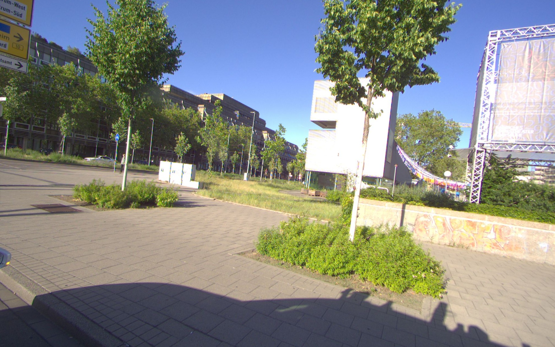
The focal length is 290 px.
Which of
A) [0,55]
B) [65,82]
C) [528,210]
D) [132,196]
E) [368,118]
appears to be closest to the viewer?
[368,118]

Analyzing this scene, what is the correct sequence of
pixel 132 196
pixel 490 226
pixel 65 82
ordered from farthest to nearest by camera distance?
pixel 65 82 > pixel 132 196 > pixel 490 226

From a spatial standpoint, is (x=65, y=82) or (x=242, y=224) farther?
(x=65, y=82)

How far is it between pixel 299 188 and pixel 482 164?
25.0 m

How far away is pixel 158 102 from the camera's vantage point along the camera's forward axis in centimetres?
904

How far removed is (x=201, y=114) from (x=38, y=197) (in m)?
75.1

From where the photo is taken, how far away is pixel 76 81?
168ft

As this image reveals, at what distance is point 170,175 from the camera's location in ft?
64.9

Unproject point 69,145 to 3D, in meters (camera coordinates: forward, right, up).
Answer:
(61.09, -44.81, 7.28)

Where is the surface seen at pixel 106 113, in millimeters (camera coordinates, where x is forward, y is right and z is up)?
(56772, -34208, 12948)

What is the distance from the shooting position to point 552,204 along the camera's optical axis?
38.6ft

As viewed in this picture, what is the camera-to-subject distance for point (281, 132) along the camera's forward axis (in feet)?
125

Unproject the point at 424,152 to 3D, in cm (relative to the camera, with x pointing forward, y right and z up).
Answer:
(6457, 3295, 622)

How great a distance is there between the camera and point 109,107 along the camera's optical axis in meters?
64.2

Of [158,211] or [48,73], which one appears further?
[48,73]

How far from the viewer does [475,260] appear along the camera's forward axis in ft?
20.8

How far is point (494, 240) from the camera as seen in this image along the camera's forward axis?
7269 mm

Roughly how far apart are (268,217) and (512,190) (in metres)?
11.8

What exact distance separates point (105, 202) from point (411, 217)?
27.6 ft

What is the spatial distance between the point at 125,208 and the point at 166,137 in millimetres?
65210

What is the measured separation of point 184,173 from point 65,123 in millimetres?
28940

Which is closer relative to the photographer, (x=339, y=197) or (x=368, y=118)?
(x=368, y=118)

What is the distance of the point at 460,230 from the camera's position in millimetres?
7618
